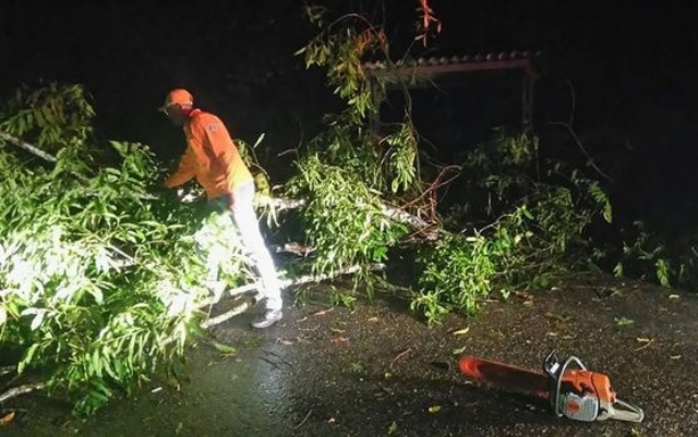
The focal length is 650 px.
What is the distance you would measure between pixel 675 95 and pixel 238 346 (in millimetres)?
5936

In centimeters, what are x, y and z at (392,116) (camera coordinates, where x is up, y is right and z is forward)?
(142, 60, 892)

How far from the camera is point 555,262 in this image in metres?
6.44

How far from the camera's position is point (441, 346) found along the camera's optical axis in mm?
4848

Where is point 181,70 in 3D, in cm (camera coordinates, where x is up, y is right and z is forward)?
(240, -271, 1044)

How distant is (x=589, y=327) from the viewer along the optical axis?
509cm

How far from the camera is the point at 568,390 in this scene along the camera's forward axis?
11.9 feet

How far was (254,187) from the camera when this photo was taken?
5.52 m

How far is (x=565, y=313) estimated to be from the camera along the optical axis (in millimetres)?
5391

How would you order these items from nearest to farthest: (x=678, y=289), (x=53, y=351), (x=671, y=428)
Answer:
1. (x=671, y=428)
2. (x=53, y=351)
3. (x=678, y=289)

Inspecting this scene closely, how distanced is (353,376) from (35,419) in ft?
6.77

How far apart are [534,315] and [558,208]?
5.50 feet

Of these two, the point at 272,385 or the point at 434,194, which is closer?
the point at 272,385

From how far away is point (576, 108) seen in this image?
26.8 feet

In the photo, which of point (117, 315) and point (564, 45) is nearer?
point (117, 315)

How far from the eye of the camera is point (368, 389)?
426 cm

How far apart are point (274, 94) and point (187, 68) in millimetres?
1493

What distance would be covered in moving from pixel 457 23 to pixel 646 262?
4740 mm

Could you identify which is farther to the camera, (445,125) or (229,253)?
(445,125)

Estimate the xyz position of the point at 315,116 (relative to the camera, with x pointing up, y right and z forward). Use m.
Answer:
(1.59, -0.52, 10.00)

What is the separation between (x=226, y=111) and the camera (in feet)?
34.0

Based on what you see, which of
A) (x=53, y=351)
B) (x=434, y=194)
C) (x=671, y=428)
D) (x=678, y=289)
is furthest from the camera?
(x=434, y=194)

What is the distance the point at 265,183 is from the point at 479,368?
106 inches
